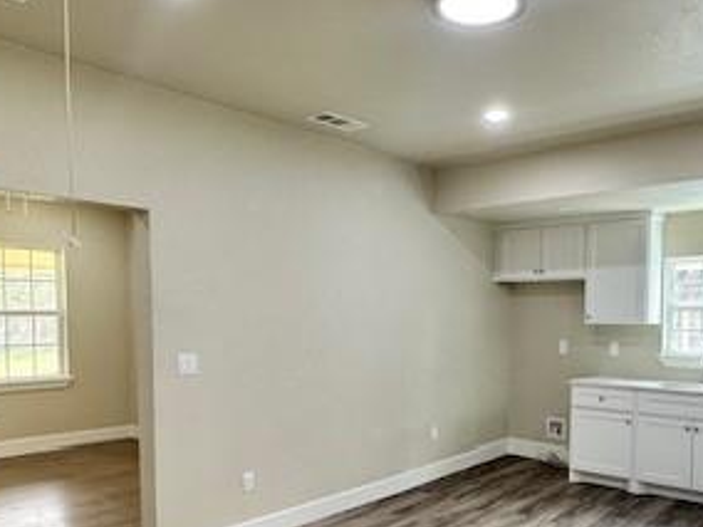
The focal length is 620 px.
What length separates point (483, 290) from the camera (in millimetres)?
6006

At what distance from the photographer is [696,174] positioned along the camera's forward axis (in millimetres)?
3957

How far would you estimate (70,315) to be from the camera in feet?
24.1

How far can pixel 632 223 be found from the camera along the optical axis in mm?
5202

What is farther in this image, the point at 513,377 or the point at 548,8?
the point at 513,377

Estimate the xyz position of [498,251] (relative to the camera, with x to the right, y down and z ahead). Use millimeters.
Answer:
(1494, -73, 6131)

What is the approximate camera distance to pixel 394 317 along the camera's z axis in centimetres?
510

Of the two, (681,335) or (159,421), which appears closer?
(159,421)

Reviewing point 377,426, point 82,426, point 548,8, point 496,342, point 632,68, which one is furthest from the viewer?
point 82,426

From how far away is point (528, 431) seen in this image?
6.08 m

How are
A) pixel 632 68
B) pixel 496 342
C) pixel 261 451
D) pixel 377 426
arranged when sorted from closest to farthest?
pixel 632 68, pixel 261 451, pixel 377 426, pixel 496 342

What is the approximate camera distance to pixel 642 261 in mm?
5107

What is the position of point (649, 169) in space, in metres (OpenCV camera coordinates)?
(2.05, -0.61, 4.20)

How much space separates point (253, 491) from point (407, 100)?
8.72ft

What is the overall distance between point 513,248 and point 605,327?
3.79 ft

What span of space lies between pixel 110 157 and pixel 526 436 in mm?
4639

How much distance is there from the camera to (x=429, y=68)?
337 centimetres

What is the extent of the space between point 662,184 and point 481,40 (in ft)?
6.39

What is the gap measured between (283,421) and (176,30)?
8.00 ft

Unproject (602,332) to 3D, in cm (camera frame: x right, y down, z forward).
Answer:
(240, 69, 566)

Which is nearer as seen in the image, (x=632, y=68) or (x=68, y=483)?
(x=632, y=68)

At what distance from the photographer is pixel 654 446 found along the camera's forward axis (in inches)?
182

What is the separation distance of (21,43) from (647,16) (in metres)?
2.88
